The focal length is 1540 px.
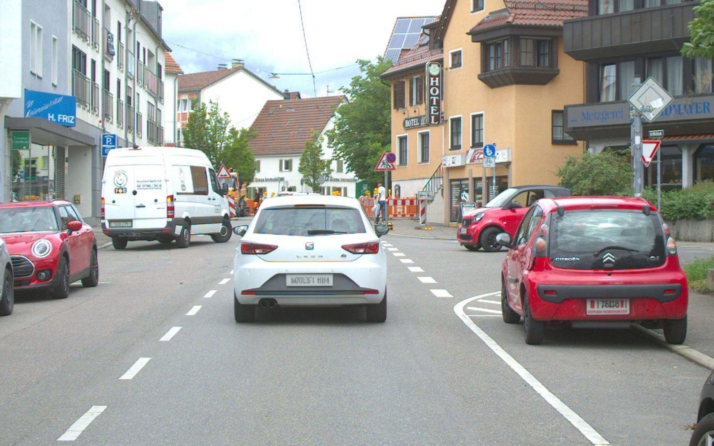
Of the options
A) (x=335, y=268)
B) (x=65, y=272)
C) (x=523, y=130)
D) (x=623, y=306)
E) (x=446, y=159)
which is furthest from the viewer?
(x=446, y=159)

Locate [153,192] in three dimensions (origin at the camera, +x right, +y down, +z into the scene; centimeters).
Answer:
(-515, -77, 3889)

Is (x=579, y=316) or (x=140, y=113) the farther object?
(x=140, y=113)

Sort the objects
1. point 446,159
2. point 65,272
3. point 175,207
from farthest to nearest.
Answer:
point 446,159 > point 175,207 > point 65,272

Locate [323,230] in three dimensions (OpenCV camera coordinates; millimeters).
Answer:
(-362, 85, 16433)

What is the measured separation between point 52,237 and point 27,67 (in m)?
18.1

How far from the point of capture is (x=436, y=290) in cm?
2298

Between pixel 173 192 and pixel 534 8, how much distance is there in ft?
75.0

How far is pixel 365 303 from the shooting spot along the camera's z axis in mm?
16480

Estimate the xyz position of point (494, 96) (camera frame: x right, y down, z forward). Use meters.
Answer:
(5.38, -4.94, 60.22)

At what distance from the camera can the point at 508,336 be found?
16.3 metres

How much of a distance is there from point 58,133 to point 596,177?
15.9 m

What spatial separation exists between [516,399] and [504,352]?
127 inches

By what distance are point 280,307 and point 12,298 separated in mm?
4226

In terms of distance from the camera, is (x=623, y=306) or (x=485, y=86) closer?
(x=623, y=306)

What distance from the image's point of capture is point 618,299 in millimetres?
14905

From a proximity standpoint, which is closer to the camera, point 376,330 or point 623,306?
point 623,306

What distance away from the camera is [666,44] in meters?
48.4

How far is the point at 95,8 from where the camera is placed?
61454 mm

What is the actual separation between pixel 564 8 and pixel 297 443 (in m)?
50.2

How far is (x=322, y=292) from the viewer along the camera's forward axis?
643 inches

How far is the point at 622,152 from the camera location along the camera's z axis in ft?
155

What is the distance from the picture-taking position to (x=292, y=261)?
645 inches
